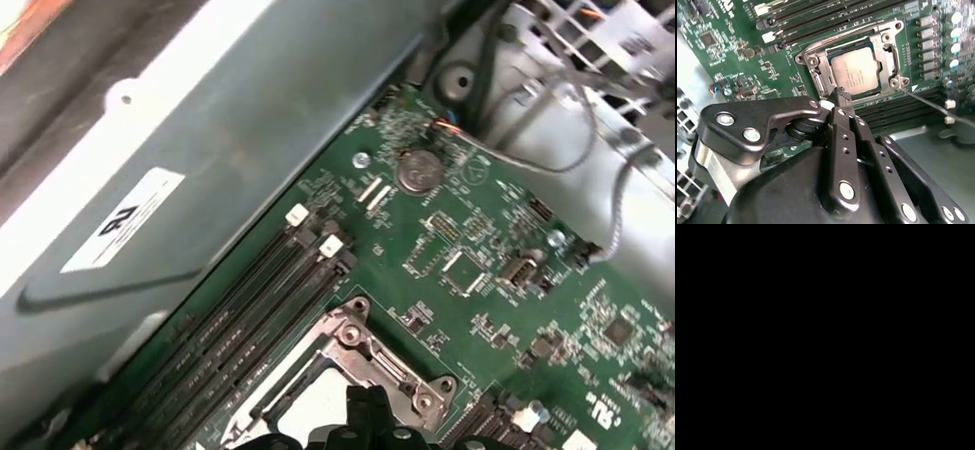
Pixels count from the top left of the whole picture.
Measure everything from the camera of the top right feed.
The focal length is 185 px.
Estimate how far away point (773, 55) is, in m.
0.178
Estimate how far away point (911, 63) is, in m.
0.180
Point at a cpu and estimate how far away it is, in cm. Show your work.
Location: (856, 70)
Edges: (836, 79), (877, 65)
Apparent size = sqrt((877 - 836)^2 + (79 - 65)^2) = 43 px
True size ≈ 4.1 cm
Distance = focal length * true size / apparent size = 185 * 4.1 / 43 = 17.6 cm
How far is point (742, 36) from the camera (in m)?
0.169
